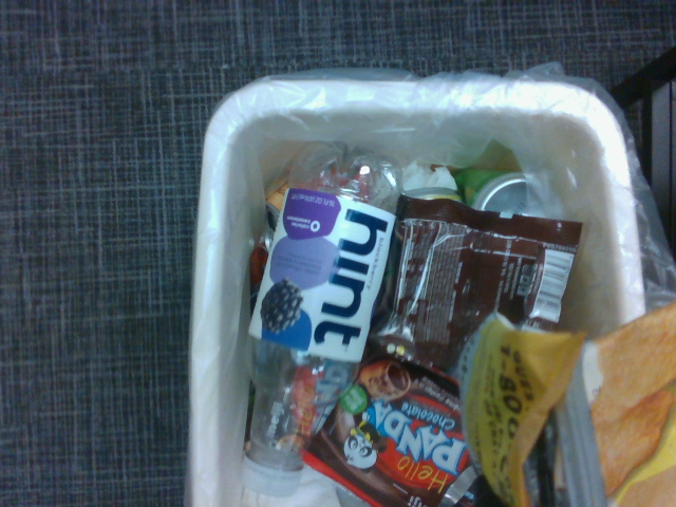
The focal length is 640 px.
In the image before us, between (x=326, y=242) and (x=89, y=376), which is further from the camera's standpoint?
(x=89, y=376)

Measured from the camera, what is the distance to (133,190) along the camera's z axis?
464 mm

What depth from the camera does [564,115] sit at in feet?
1.096

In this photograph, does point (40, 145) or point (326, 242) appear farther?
point (40, 145)

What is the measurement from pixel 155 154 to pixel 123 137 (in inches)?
1.05

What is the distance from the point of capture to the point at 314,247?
12.91 inches

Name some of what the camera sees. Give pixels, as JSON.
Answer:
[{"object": "clear bottle", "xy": [317, 274]}]

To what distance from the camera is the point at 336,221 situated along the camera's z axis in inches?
12.97

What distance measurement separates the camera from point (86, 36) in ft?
1.549

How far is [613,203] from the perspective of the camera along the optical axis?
1.074 feet

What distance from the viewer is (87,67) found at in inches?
18.52

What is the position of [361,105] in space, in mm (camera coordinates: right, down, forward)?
(12, -77, 330)

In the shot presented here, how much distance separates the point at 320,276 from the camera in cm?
32.8

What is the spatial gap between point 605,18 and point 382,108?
0.259m

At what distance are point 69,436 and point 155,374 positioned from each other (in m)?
0.073

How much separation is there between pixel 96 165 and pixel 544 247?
0.315m

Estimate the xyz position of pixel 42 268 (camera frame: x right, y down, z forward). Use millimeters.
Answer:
(-210, 10, 459)
